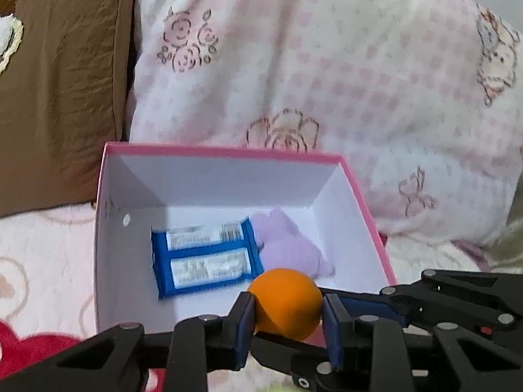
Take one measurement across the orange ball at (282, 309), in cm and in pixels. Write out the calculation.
True size ≈ 3.0 cm
Endpoints: (279, 336), (288, 269)
Apparent size = √((288 − 279)² + (336 − 269)²) = 68 px
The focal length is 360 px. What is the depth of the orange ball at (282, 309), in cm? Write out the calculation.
Distance = focal length × true size ÷ apparent size = 360 × 3.0 ÷ 68 = 15.9 cm
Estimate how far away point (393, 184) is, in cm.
48.4
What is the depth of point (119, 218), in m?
0.40
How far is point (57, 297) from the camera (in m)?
0.32
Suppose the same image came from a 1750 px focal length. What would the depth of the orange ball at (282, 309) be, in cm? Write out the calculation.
Distance = focal length × true size ÷ apparent size = 1750 × 3.0 ÷ 68 = 77.2 cm
